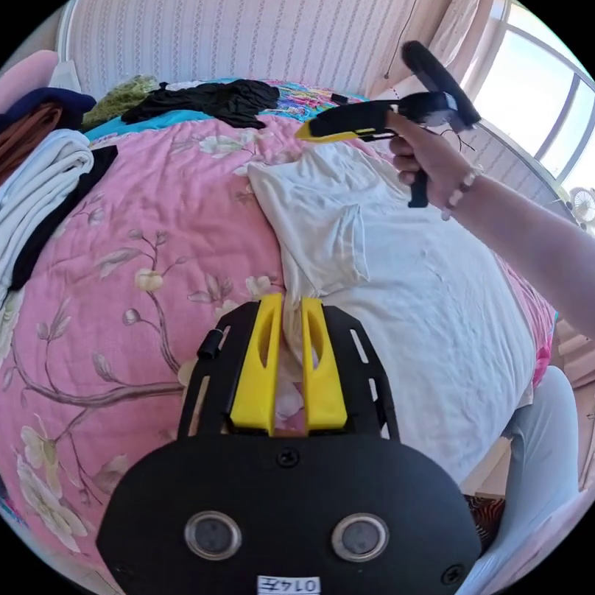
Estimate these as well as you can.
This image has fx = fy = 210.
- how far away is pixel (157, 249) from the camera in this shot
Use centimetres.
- about 18.3 cm
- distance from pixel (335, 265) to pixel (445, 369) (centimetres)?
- about 17.2 cm
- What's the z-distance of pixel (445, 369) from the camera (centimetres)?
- about 18.8 cm
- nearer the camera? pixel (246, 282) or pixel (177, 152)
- pixel (246, 282)
